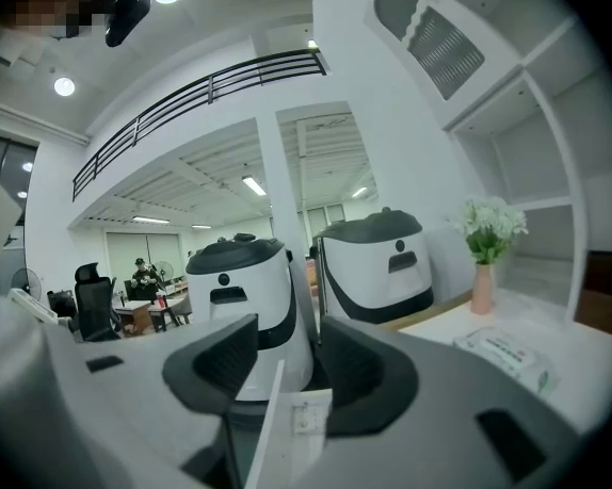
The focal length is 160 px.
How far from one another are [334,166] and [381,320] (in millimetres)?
3470

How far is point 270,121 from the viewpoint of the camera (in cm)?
130.9

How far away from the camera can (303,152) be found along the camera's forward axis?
2378 millimetres

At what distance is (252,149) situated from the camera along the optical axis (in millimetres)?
2153

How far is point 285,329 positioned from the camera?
2.203 feet

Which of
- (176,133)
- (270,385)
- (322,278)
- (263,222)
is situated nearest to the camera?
(270,385)

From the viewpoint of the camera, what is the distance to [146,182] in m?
1.791

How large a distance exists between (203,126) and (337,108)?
147.7 cm

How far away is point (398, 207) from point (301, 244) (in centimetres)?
81.0

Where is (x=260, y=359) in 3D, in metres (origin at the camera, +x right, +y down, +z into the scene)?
(-0.192, 0.516, 0.614)

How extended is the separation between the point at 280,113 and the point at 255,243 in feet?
4.892

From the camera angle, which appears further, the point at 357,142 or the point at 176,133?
the point at 357,142

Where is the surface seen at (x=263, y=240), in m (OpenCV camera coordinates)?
(-0.198, -0.020, 0.736)

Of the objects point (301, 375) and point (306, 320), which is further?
point (306, 320)

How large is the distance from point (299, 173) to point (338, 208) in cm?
239.6

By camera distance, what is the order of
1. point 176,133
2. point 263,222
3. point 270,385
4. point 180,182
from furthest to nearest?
point 263,222
point 180,182
point 176,133
point 270,385

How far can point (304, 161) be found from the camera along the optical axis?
2.658 metres

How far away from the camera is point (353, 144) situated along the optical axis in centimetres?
260.8

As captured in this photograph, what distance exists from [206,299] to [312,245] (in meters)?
0.723

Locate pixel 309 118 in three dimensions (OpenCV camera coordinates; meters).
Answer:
(0.070, -1.467, 1.589)

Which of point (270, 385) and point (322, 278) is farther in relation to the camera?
point (322, 278)

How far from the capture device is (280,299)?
0.687 meters

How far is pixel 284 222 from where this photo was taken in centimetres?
133.9
